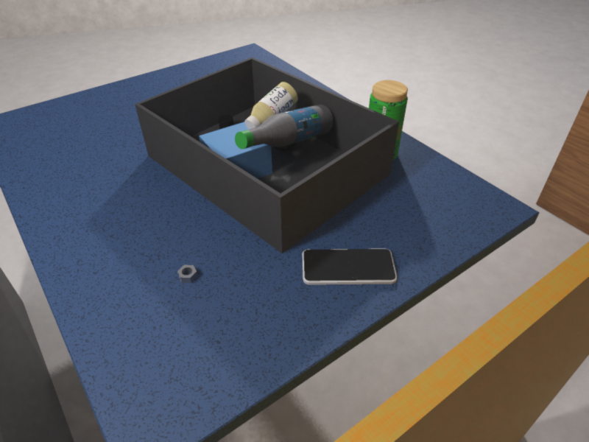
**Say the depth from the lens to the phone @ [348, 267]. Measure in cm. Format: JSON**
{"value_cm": 72.7}

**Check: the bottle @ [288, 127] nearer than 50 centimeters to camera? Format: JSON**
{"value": false}

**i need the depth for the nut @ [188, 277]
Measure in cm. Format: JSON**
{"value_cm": 70.5}

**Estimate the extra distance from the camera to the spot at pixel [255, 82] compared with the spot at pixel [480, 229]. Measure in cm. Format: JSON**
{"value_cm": 26.6}

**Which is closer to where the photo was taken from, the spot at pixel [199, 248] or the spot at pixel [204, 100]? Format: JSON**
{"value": "spot at pixel [199, 248]"}

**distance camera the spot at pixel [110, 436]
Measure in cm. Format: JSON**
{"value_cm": 54.4}

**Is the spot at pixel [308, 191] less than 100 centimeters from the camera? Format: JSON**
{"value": true}

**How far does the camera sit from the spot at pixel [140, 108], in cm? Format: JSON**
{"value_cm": 87.4}

